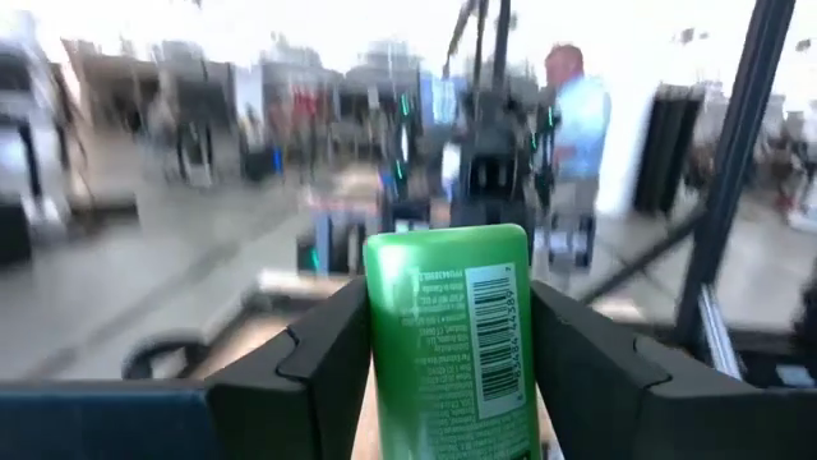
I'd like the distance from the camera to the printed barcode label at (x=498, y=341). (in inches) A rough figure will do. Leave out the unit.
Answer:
3
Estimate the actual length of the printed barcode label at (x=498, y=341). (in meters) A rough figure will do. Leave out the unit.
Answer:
0.03
